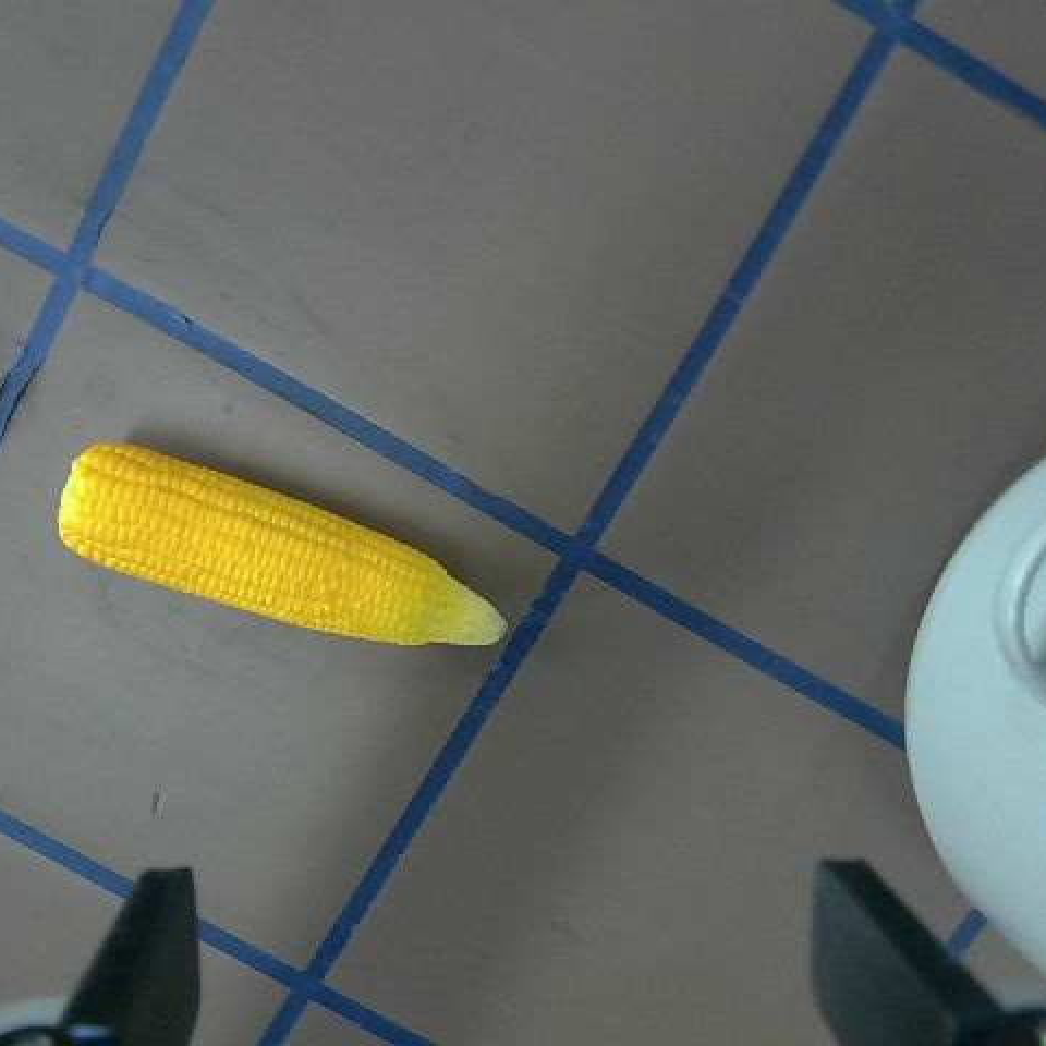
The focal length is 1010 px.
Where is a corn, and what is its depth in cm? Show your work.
Location: (177, 524)
Opposite edges: (64, 488), (504, 629)
Apparent size = √((504 − 64)² + (629 − 488)²) = 462 px
Actual size ≈ 18.2 cm
Depth = focal length × actual size / apparent size = 1010 × 18.2 / 462 = 39.8 cm
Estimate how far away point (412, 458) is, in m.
0.424
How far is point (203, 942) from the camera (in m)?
0.467
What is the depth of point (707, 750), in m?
0.439
